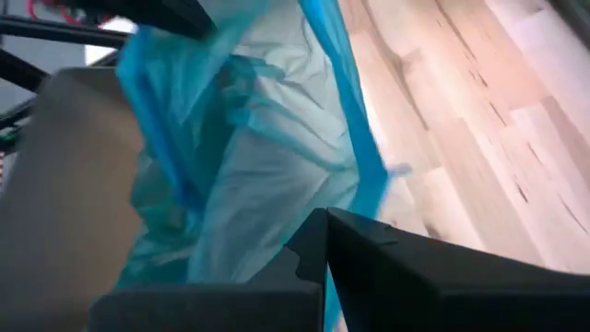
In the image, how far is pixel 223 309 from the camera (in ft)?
0.12

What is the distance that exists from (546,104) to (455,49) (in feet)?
0.39

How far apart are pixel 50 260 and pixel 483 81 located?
0.47 m

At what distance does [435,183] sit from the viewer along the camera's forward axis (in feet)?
1.11

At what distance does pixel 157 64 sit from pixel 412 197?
0.944ft

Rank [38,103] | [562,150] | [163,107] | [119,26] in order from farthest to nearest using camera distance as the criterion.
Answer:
[119,26] > [562,150] > [38,103] > [163,107]

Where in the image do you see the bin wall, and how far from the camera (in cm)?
[64,184], 24.0 cm

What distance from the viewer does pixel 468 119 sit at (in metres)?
0.34

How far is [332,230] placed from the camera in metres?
0.09

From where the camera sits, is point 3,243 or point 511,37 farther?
point 511,37

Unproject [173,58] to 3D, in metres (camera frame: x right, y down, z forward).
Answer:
(-0.074, -0.067, 0.181)

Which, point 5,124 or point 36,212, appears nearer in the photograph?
point 36,212

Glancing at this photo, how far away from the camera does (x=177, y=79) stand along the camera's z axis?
7.11 inches

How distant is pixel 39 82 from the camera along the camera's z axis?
0.51m

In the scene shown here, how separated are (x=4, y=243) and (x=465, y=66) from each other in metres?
0.47

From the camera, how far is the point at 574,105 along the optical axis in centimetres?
31.3

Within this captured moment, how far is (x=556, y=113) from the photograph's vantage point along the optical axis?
0.32 m

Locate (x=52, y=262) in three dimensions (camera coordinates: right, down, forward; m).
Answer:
(-0.195, 0.076, 0.237)
